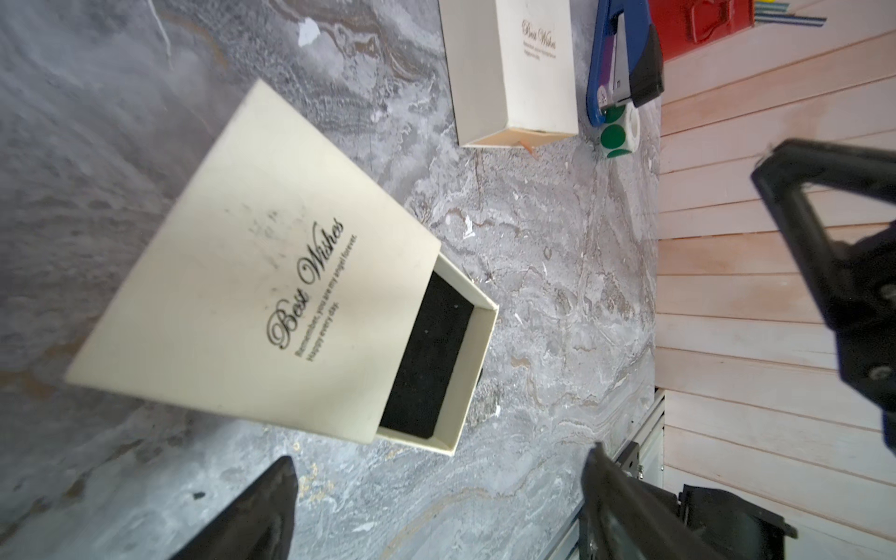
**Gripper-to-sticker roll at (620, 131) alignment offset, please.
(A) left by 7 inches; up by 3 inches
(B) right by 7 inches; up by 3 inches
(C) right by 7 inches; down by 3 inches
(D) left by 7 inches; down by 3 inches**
(B) right by 7 inches; up by 3 inches

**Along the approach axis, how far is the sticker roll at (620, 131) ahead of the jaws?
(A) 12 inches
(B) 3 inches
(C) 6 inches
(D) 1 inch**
(A) 12 inches

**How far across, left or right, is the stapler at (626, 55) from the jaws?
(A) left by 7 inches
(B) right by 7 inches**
(B) right by 7 inches

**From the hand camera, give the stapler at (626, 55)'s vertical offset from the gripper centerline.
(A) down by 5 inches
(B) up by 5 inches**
(B) up by 5 inches

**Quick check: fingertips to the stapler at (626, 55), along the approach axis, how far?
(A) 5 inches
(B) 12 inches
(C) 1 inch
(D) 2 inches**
(B) 12 inches

